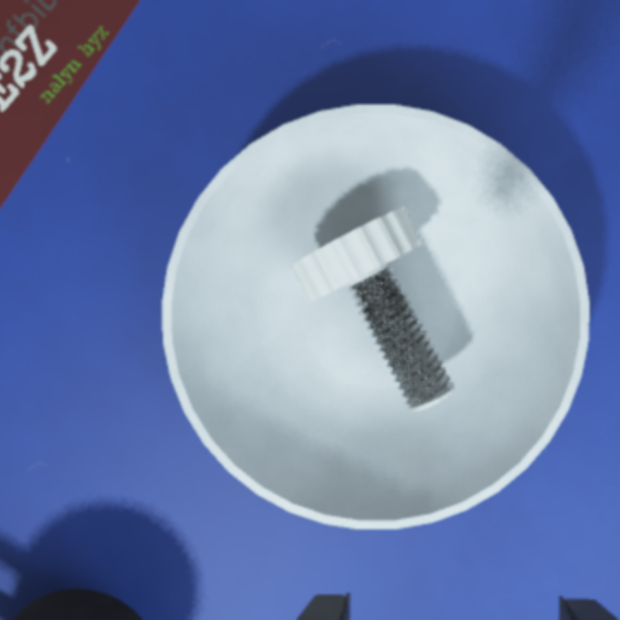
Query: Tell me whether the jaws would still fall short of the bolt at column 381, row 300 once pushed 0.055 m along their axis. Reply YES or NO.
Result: YES
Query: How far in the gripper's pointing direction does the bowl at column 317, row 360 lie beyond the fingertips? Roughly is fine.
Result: Approximately 15 cm
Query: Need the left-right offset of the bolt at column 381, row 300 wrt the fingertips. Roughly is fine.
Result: Left by 2 cm
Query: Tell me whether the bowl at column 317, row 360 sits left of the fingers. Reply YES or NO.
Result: YES
